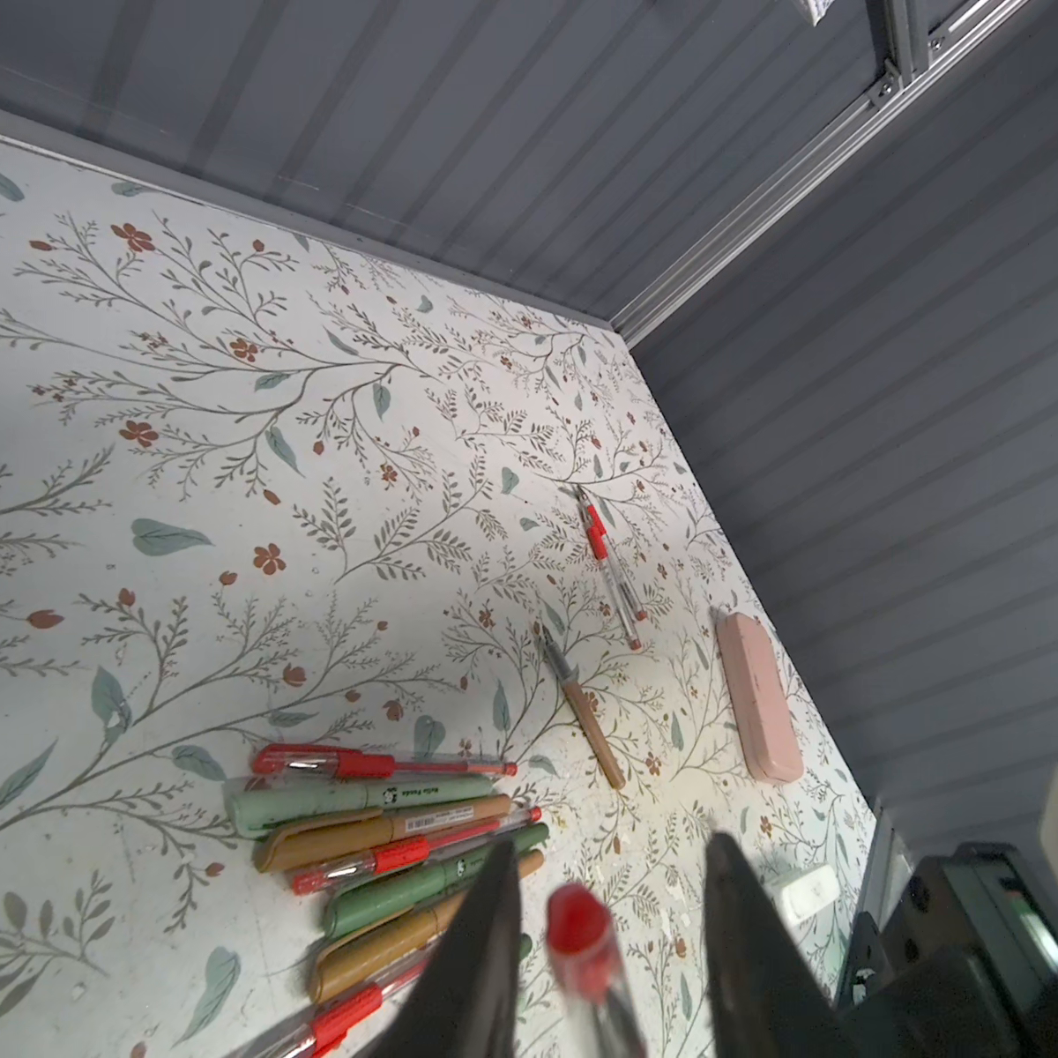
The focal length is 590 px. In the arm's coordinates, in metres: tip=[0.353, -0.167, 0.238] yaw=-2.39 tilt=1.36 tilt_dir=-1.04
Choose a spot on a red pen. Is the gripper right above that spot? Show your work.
Red pen: pixel (301, 758)
Going straight down, the gripper lands at: (146, 1033)
Gap right in the picture ≈ 0.015 m
Gap up in the picture ≈ 0.094 m
Picture right, in the arm's axes = (cos(yaw), sin(yaw)) = (cos(-2.39), sin(-2.39)) = (-0.731, -0.683)
Picture up, in the arm's axes = (-sin(yaw), cos(yaw)) = (0.683, -0.731)
Move = gap right × picture right + gap up × picture up = 0.015 × (-0.731, -0.683) + 0.094 × (0.683, -0.731) = (0.053, -0.079) m
New position = tip + move = (0.353, -0.167) + (0.053, -0.079) = (0.406, -0.246) m
Length of the move = √(0.053² + (-0.079)²) = 0.095 m
Lined up (within 0.02 m)? 0.095 ≥ 0.02, so no
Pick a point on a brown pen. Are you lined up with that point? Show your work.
Brown pen: pixel (318, 839)
Going straight down, the gripper lands at: (146, 1033)
Gap right in the picture ≈ 0.033 m
Gap up in the picture ≈ 0.064 m
Picture right, in the arm's axes = (cos(yaw), sin(yaw)) = (cos(-2.39), sin(-2.39)) = (-0.731, -0.683)
Picture up, in the arm's axes = (-sin(yaw), cos(yaw)) = (0.683, -0.731)
Move = gap right × picture right + gap up × picture up = 0.033 × (-0.731, -0.683) + 0.064 × (0.683, -0.731) = (0.020, -0.069) m
New position = tip + move = (0.353, -0.167) + (0.020, -0.069) = (0.373, -0.236) m
Length of the move = √(0.020² + (-0.069)²) = 0.072 m
Lined up (within 0.02 m)? 0.072 ≥ 0.02, so no
